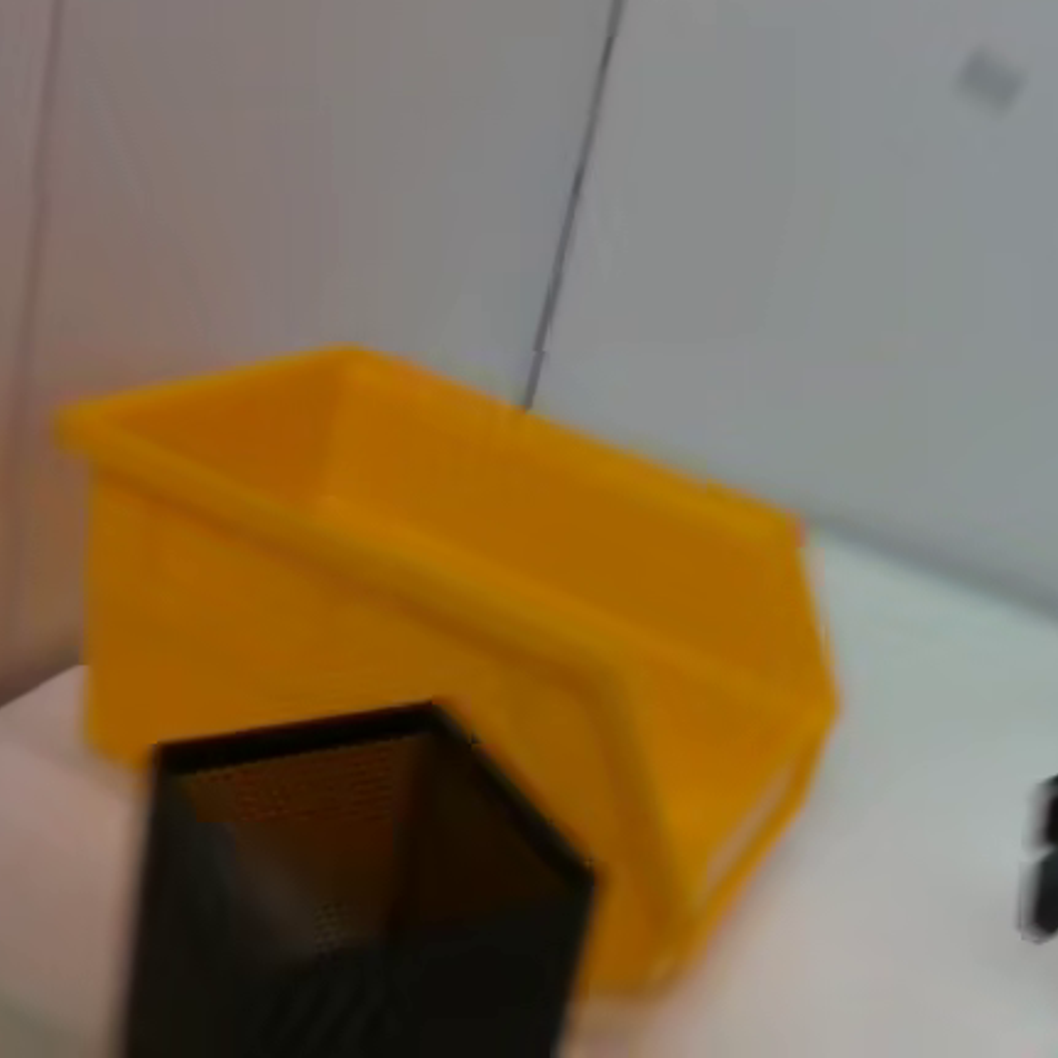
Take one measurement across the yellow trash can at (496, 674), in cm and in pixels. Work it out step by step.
True size: about 23.7 cm
Edge pixels: (92, 513), (801, 796)
Size in pixels = sqrt((801 - 92)^2 + (796 - 513)^2) = 763 px
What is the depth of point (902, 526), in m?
0.814
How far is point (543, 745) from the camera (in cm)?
39.7
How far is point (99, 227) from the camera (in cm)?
46.5
